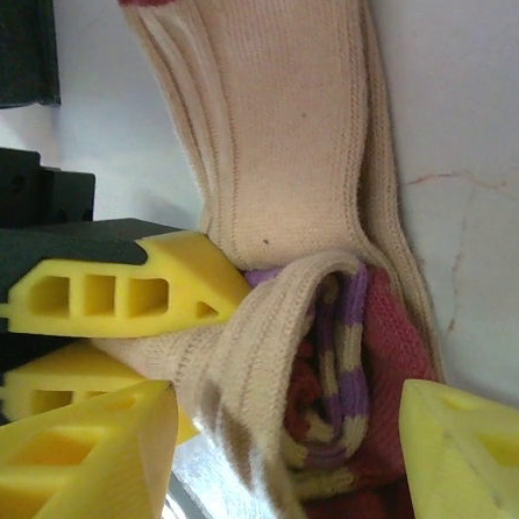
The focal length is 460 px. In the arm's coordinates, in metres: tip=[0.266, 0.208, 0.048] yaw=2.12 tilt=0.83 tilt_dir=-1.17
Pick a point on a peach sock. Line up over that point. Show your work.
Peach sock: pixel (274, 135)
Where the gripper would land: (289, 403)
Offset right in the image: about -0.035 m
Offset up in the image: about 0.048 m
Image right, in the arm's axes = (cos(yaw), sin(yaw)) = (cos(2.12), sin(2.12)) = (-0.522, 0.853)
Image up, in the arm's axes = (-sin(yaw), cos(yaw)) = (-0.853, -0.522)
Move = offset right * image right + offset up * image up = -0.035 * (-0.522, 0.853) + 0.048 * (-0.853, -0.522) = (-0.023, -0.055) m
New position = tip + move = (0.266, 0.208) + (-0.023, -0.055) = (0.243, 0.153) m
Distance to move = sqrt((-0.023)^2 + (-0.055)^2) = 0.060 m
Lined up to begin with (within 0.02 m)? 0.060 >= 0.02, so no
